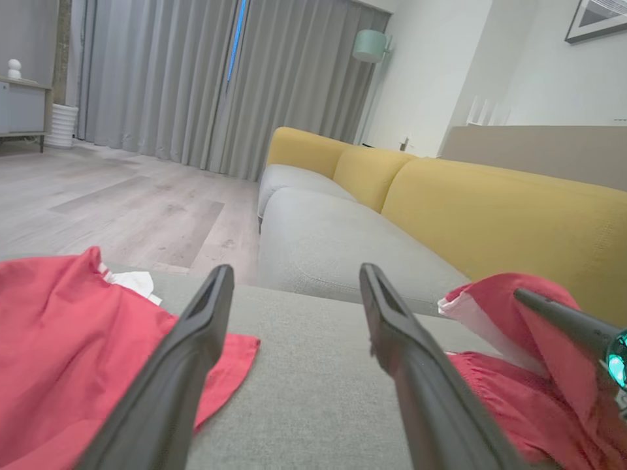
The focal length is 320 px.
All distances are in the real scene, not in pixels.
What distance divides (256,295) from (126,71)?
3.656 meters

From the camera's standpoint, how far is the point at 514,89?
1.838 metres

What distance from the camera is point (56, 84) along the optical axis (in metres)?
2.472

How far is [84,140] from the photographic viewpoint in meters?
3.189

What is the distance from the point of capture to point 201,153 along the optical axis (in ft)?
11.342

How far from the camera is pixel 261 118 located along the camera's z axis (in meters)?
3.463

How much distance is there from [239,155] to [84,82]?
5.483ft

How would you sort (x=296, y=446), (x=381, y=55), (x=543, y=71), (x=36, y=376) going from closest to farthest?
(x=36, y=376) → (x=296, y=446) → (x=543, y=71) → (x=381, y=55)

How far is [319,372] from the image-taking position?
300 millimetres

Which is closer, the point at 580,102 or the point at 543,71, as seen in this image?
the point at 580,102

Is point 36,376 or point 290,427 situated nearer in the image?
point 36,376

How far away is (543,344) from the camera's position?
26.3cm

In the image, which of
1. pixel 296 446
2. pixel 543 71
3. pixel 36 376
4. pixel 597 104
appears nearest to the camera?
pixel 36 376

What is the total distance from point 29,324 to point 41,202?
1.649 metres

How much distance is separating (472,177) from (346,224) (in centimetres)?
49.4

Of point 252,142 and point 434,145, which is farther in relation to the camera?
point 252,142

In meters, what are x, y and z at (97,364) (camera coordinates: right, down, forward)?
(-0.153, 0.092, 0.211)

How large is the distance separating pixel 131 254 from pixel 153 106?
265.4 centimetres

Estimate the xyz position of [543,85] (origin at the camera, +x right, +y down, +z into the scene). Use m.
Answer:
(1.151, -0.748, 1.656)

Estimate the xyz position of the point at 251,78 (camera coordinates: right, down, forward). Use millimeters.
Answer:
(-644, -1624, 3338)

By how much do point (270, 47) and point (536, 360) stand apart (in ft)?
12.045

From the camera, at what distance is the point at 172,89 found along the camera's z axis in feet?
10.608

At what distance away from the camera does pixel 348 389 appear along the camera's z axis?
0.288 m
